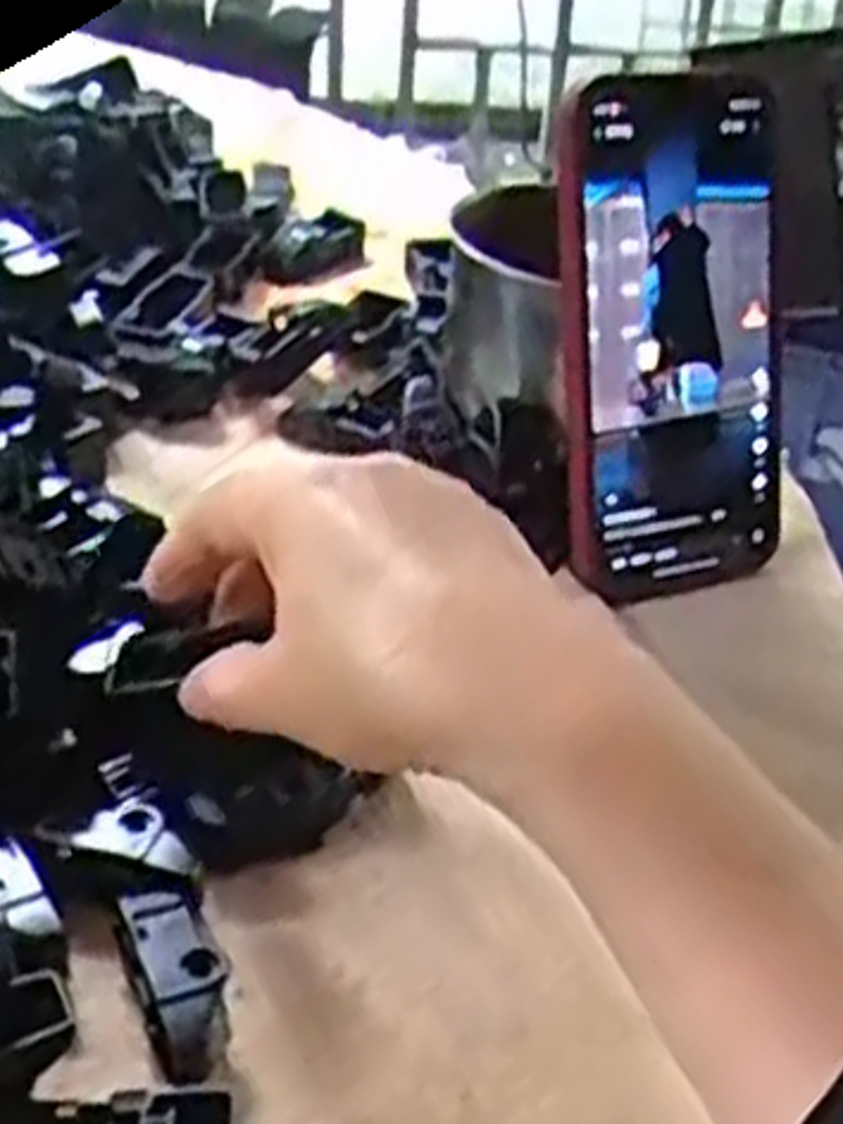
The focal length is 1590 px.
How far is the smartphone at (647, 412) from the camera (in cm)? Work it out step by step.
Edge pixels: (664, 71), (674, 593)
True span parallel to the image plane ≈ 16.4 cm
Span in pixels = √((674 − 664)² + (593 − 71)²) = 522 px
Distance = focal length × true span / span in pixels = 1590 × 16.4 / 522 = 50.0 cm
